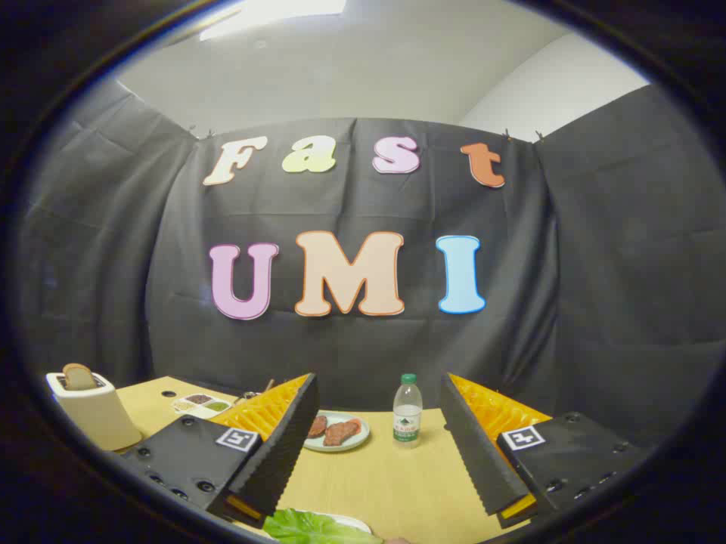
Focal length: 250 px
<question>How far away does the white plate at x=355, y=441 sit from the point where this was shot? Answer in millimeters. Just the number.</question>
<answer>431</answer>
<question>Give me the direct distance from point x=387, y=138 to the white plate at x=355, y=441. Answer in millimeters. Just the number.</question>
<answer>1157</answer>
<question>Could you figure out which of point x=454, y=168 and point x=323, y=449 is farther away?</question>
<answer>point x=454, y=168</answer>
